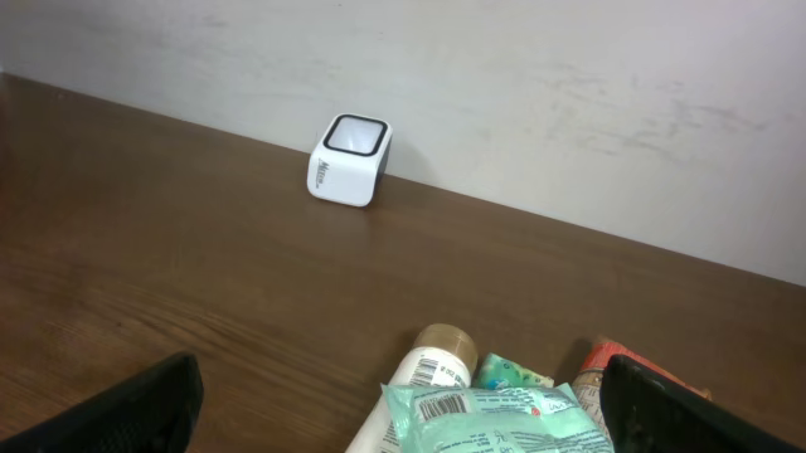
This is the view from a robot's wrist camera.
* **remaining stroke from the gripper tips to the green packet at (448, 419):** 0.07 metres
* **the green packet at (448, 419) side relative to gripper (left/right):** right
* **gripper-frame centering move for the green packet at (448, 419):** 0.02 metres right, 0.10 metres down
